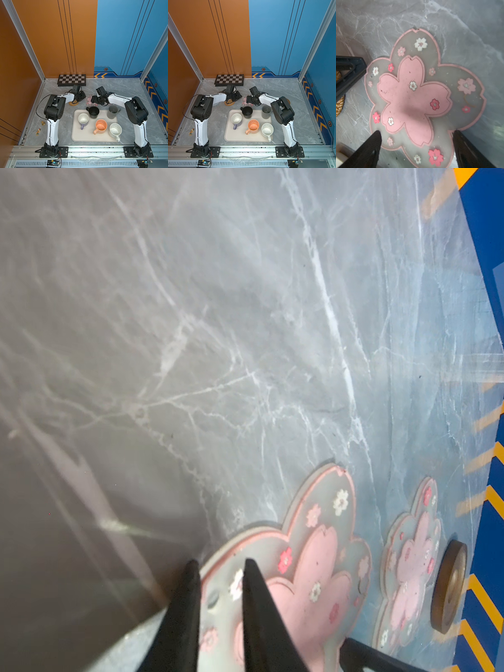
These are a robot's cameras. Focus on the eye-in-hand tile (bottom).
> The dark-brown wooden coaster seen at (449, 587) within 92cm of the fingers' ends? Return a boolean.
true
